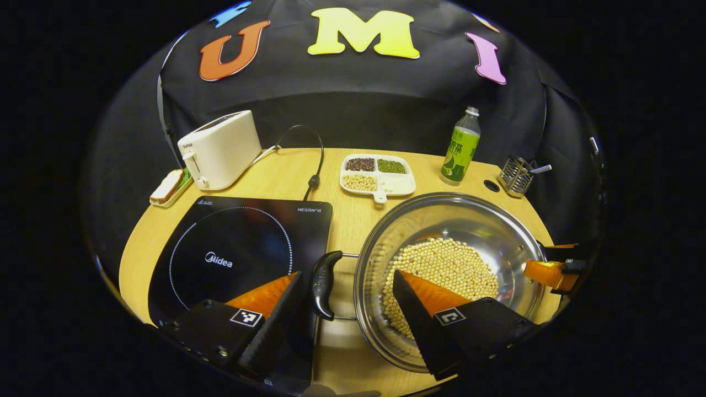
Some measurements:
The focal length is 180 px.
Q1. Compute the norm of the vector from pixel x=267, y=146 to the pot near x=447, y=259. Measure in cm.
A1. 60.4cm

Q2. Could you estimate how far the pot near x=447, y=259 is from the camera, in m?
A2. 0.199m

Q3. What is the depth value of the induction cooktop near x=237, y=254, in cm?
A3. 16.7cm

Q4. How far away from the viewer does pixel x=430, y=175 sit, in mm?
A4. 374mm

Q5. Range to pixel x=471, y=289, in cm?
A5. 16.1cm

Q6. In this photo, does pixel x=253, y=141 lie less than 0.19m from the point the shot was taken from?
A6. no

